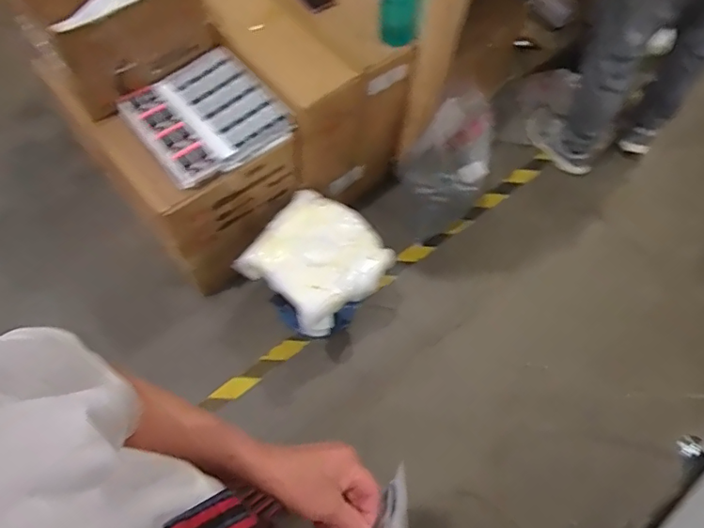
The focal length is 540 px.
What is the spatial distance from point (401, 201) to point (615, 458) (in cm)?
87.7

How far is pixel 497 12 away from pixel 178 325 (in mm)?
1225

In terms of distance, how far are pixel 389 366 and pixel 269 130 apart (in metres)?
0.696

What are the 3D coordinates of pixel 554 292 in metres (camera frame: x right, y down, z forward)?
(0.577, 0.082, 1.538)

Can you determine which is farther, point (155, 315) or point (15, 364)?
point (155, 315)

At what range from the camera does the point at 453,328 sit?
59.17 inches

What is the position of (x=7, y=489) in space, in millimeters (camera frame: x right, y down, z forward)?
(-123, 81, 192)

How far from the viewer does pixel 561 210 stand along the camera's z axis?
1.747 m

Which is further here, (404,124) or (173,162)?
(404,124)

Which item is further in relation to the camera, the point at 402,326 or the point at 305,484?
the point at 402,326

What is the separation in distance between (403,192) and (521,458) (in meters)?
0.784

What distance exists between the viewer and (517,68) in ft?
6.300

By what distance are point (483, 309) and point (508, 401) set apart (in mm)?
266

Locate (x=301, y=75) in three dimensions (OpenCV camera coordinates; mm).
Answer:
(-138, -514, 1468)

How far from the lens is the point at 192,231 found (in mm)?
1215

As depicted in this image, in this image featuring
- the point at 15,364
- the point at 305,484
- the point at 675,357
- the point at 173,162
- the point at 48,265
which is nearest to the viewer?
the point at 15,364

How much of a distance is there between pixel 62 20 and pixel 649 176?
2147 millimetres

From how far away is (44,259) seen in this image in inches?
67.46

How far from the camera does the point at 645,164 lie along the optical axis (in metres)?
2.249

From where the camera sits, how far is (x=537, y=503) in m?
1.273

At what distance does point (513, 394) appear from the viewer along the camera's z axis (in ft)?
4.605

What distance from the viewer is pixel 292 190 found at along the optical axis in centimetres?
138.8

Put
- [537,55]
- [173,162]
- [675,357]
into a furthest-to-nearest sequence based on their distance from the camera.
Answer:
[675,357], [537,55], [173,162]
